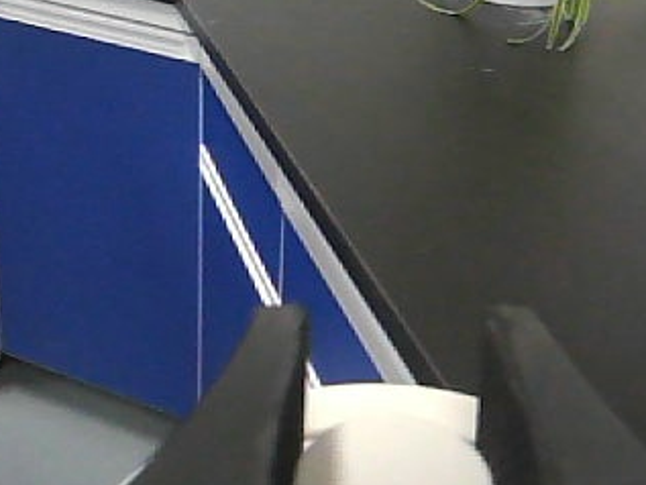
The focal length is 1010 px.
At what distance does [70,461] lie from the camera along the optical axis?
164.6 cm

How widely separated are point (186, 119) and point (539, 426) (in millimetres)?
1256

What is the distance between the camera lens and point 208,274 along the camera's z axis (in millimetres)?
1406

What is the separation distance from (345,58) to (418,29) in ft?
0.452

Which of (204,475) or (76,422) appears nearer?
(204,475)

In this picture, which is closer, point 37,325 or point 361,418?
point 361,418

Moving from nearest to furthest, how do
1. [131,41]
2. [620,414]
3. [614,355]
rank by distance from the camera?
[620,414], [614,355], [131,41]

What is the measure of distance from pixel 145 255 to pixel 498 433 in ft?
4.571

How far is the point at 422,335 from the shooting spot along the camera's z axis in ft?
1.940

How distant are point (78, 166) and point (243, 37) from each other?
0.494 m

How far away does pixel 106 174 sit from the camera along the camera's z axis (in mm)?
1427

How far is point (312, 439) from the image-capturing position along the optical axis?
0.336 ft

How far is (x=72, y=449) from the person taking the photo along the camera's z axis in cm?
167.3

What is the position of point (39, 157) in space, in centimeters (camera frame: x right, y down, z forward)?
(-40.7, -12.4, 147.6)

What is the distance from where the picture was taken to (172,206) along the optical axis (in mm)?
1391

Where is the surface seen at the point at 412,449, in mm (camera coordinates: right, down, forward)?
(9, 20, 101)

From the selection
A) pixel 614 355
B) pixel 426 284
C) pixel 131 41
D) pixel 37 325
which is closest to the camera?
pixel 614 355

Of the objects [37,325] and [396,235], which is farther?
[37,325]

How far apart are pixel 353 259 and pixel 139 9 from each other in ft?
2.385

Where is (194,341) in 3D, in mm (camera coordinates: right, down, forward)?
(-185, 141, 1500)

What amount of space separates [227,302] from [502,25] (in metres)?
0.512

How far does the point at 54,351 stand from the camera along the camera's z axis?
5.447ft

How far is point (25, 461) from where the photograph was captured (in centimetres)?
164.8
